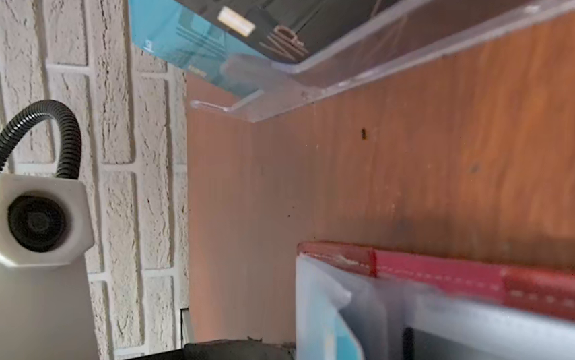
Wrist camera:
In camera coordinates, pixel (372,170) has a depth of 11.5 centimeters.
The camera sees pixel (127,87) at a depth of 63.2 centimeters.
The range offset of pixel (145,326) beyond pixel (270,7) is 59.3 centimeters.
The estimated depth of pixel (114,270) from the camera is 66.9 centimeters.
In camera coordinates, pixel (147,163) has a depth of 65.6 centimeters.
In this image, the depth of pixel (563,166) is roughly 6.1 centimeters.
Pixel (372,170) lies at a distance from pixel (114,270) of about 62.8 centimeters.
